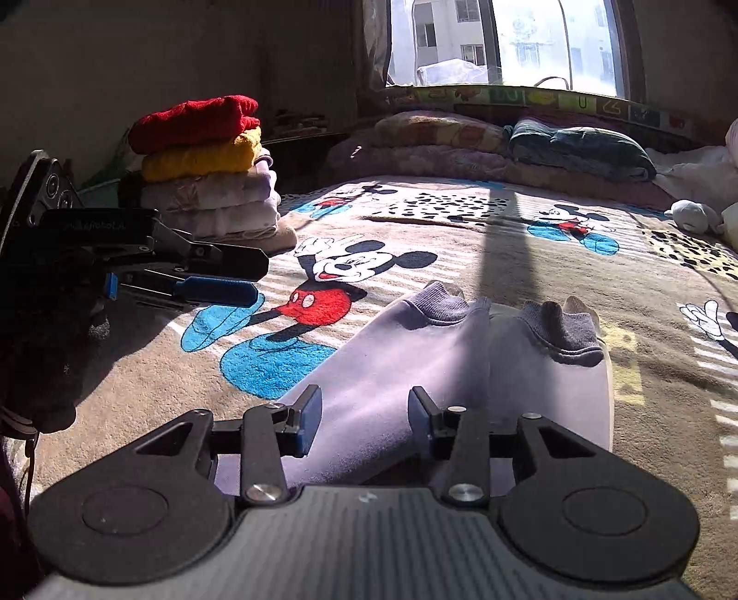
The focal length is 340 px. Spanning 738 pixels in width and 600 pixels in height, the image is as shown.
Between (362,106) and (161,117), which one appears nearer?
(161,117)

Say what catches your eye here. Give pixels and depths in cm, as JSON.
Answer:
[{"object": "plush cartoon-print blanket", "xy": [530, 277], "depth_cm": 39.4}]

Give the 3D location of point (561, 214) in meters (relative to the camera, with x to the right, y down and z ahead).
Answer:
(0.461, -0.228, 0.690)

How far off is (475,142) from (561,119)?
0.51m

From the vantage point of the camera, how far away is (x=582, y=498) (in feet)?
0.16

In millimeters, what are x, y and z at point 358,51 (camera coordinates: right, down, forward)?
(-31, -1301, 1362)

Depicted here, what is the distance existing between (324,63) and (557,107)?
130.6 centimetres

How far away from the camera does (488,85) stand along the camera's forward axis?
127.5 centimetres

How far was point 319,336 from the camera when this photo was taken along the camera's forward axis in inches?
12.65

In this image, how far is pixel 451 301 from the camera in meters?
0.31

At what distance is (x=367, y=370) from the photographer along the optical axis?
24.3 cm

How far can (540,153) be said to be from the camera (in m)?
0.98

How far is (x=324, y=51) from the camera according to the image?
5.150 ft

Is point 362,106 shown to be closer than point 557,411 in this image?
No

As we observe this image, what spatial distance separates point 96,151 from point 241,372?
1694mm

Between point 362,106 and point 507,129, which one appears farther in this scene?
point 362,106

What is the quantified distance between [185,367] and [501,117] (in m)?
1.61

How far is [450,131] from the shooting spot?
3.899ft
